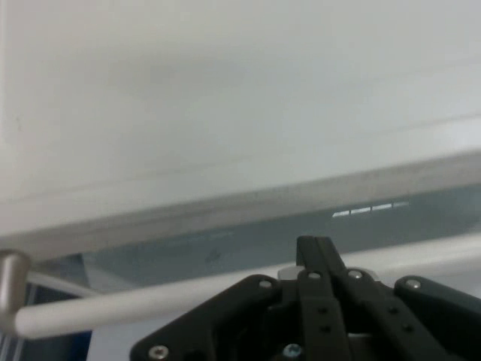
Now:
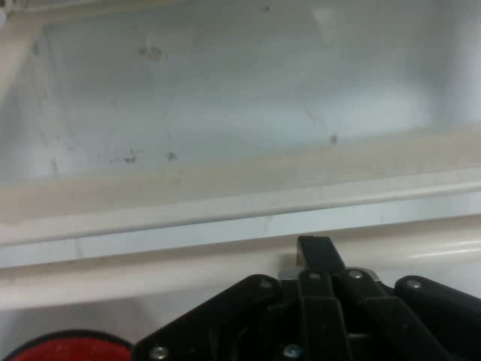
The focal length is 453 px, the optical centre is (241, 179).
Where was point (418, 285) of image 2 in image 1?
on the gripper
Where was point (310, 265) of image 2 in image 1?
on the gripper
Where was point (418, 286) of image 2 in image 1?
on the gripper
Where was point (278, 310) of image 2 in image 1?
moved
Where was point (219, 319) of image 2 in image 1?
on the gripper
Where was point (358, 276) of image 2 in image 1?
on the gripper
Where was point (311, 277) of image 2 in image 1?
on the gripper
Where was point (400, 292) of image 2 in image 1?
on the gripper
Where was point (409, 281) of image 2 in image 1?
on the gripper
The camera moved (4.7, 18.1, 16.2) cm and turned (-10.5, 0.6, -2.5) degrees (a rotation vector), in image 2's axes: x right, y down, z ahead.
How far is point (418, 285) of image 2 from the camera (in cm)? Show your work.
Same point in image 1: it moves with the camera, so can't triangulate
Estimated depth ≈ 13.2 cm
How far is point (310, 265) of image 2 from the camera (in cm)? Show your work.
Same point in image 1: it moves with the camera, so can't triangulate
Estimated depth ≈ 14.5 cm
